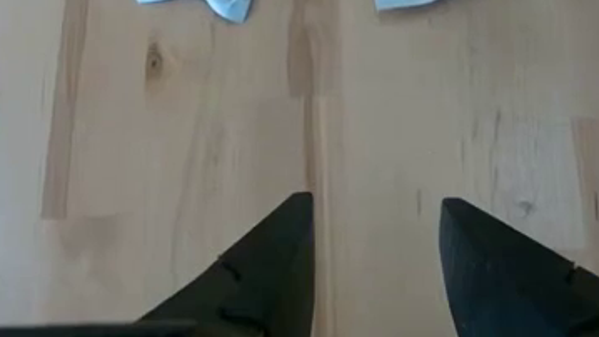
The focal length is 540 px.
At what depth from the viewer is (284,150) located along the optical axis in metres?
0.220

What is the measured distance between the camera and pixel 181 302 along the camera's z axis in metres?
0.067

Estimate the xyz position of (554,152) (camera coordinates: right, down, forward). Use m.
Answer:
(0.096, -0.006, 0.197)

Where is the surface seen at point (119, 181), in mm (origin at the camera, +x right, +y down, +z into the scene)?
(-75, 5, 234)

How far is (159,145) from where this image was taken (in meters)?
0.233

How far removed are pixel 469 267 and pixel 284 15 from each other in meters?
0.168

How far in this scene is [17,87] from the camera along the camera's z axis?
0.253 meters

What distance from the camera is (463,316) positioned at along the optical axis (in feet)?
0.306

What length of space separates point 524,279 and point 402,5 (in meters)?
0.166

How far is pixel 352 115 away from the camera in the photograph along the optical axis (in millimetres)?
216

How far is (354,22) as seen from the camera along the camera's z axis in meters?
0.223

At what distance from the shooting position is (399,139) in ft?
0.692

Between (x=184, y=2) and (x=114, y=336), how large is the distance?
0.225 metres

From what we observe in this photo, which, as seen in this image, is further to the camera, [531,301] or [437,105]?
[437,105]

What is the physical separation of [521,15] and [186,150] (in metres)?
0.148

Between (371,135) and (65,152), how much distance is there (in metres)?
0.133

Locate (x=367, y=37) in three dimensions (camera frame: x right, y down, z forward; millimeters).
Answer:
(29, -55, 220)

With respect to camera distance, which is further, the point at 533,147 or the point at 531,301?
the point at 533,147

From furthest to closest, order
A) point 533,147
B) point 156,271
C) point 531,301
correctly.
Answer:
point 156,271, point 533,147, point 531,301

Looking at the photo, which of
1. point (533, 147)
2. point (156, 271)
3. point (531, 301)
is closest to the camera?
point (531, 301)

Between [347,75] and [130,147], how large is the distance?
0.319 feet

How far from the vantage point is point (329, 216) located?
0.212 metres

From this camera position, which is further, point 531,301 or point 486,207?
point 486,207
